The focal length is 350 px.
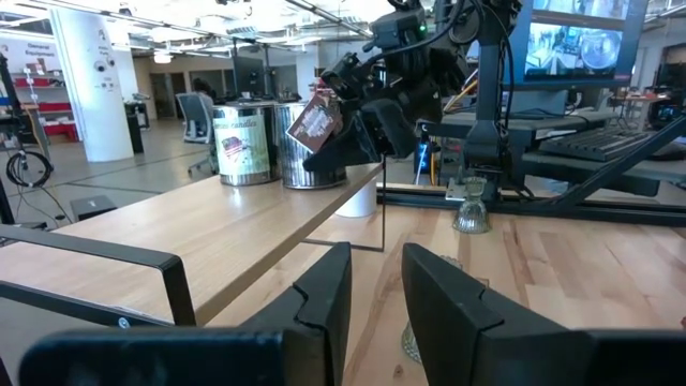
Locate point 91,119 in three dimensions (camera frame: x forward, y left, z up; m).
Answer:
(3.675, 2.721, 0.823)

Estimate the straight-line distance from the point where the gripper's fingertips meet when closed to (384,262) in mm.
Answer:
413

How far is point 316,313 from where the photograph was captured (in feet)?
0.21

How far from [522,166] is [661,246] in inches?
13.46

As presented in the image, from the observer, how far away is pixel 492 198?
68.9 centimetres

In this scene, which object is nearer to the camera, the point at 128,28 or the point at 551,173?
the point at 551,173

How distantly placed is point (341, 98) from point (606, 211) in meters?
0.57

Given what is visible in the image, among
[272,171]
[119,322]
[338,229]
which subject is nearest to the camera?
[119,322]

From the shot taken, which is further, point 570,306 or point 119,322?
point 570,306

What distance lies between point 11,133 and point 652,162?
3783mm

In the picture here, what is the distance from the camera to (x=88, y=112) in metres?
3.65

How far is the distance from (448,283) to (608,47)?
1.30 m

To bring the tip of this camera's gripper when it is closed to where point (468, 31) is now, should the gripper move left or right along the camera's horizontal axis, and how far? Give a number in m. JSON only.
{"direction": "right", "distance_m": 0.149}

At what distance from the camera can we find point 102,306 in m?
0.18

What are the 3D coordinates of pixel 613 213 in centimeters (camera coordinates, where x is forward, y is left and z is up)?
(62.7, -48.9, -3.2)

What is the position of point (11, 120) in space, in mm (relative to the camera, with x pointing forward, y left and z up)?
(2617, 2547, 577)

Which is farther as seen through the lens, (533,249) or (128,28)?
(128,28)

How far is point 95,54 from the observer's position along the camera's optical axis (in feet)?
11.61

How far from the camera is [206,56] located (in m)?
4.26

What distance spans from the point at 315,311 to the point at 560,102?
1236 millimetres

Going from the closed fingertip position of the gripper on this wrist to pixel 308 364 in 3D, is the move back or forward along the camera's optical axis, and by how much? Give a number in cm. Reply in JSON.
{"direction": "back", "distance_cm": 6.5}

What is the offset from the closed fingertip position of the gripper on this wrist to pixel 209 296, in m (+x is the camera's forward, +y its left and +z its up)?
(0.079, 0.084, -0.035)

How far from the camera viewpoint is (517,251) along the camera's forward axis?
52.9 centimetres

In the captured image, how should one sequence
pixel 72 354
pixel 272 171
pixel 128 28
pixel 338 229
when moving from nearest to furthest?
1. pixel 72 354
2. pixel 272 171
3. pixel 338 229
4. pixel 128 28

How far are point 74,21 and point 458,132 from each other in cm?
420.3

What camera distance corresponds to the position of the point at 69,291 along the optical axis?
0.19 meters

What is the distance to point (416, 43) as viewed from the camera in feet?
1.25
